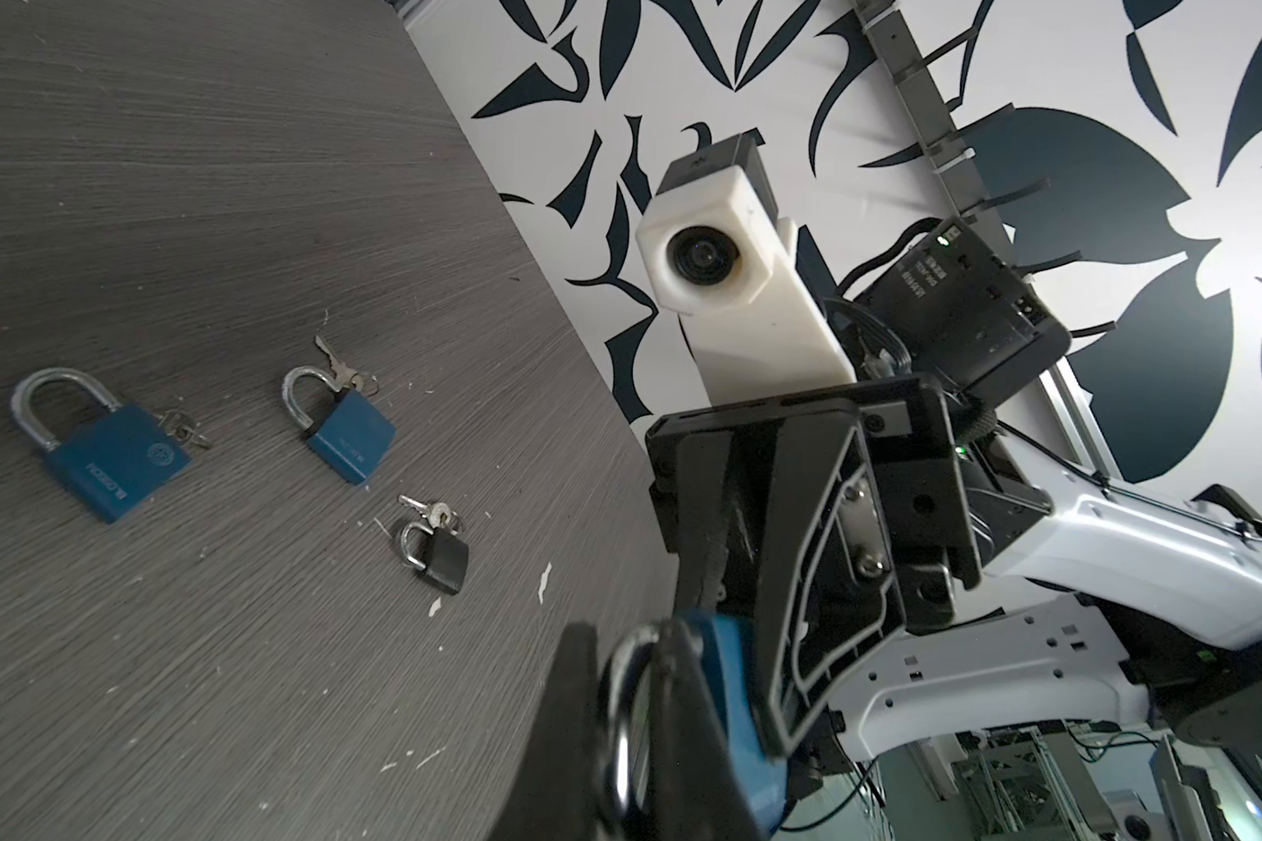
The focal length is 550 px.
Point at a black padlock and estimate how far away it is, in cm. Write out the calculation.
Location: (436, 562)
Opposite edges: (398, 532), (466, 572)
Size in pixels = sqrt((466 - 398)^2 + (572 - 532)^2) = 79 px
Real size: about 4.9 cm
Depth = focal length * real size / size in pixels = 550 * 4.9 / 79 = 34.1 cm
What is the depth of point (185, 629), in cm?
23.6
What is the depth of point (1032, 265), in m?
0.585
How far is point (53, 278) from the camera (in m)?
0.250
